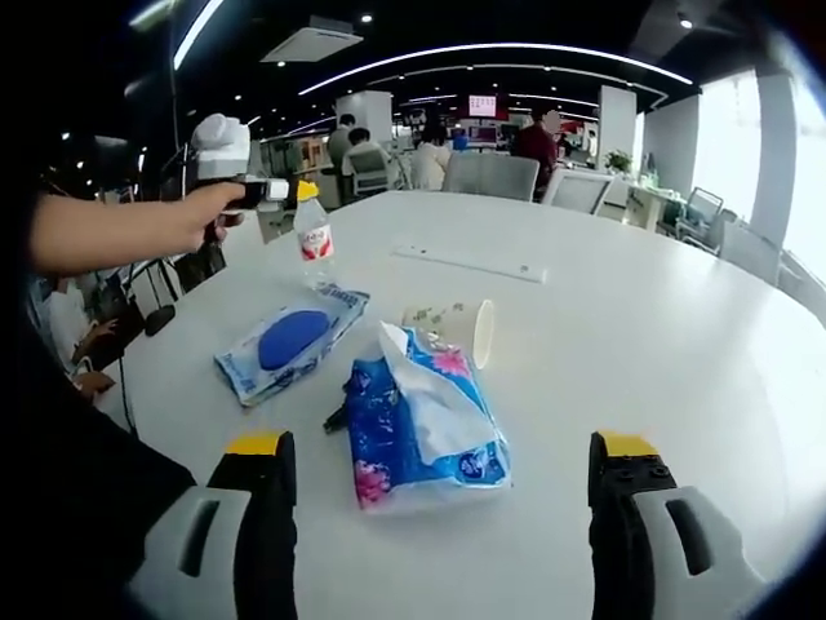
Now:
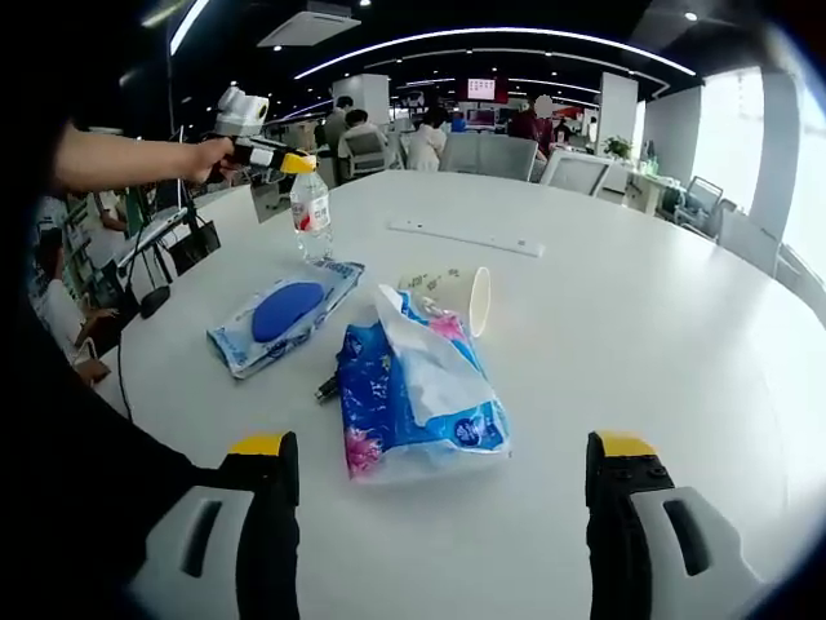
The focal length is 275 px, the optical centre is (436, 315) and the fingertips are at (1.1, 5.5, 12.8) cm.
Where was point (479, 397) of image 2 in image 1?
[483, 438]
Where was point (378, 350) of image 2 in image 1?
[385, 385]
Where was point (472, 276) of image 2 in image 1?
[475, 311]
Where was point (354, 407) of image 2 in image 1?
[362, 441]
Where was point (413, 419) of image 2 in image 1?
[420, 457]
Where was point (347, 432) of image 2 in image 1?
[356, 464]
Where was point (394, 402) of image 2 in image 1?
[401, 440]
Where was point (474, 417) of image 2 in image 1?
[478, 452]
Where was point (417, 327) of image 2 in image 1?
[423, 371]
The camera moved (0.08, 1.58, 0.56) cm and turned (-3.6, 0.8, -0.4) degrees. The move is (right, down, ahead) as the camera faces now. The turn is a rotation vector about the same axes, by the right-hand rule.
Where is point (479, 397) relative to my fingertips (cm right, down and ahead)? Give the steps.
Same point in image 1: (483, 438)
Lens distortion: too large to triangulate
Estimated depth ≈ 14.3 cm
Right of the camera ≈ 2.3 cm
Down from the camera ≈ 4.4 cm
From the fingertips = (right, down, depth) - fingertips = (2.3, 4.4, 14.3) - (1.1, 5.5, 12.8) = (1.2, -1.1, 1.5) cm
Between the fingers? no
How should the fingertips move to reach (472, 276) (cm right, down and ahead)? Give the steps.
Same point in image 1: (475, 311)
Lens distortion: small
Without the rotation = (475, 311) rotated by (3.6, -0.8, 0.4) degrees = (471, 294)
Parallax in y = 294 - 276 = 18 px
Pixels from centre = 294 - 315 = -21 px
Depth = (focal length × move down - pixels from centre × move ahead) / parallax = (275 × 1.58 - (-21) × 0.56) / 18 = (434.5 - (-11.76)) / 18 = 446.26 / 18 = 24.8 cm
Right of the camera = (x - centre x) × depth / focal length = (472 - 436) × 24.8 / 275 = 3.2 cm
Down from the camera = (y - centre y) × depth / focal length = (276 - 315) × 24.8 / 275 = -3.5 cm
From the fingertips = (right, down, depth) - fingertips = (3.2, -3.5, 24.8) - (1.1, 5.5, 12.8) = (2.1, -9.0, 12.0) cm
Between the fingers? no
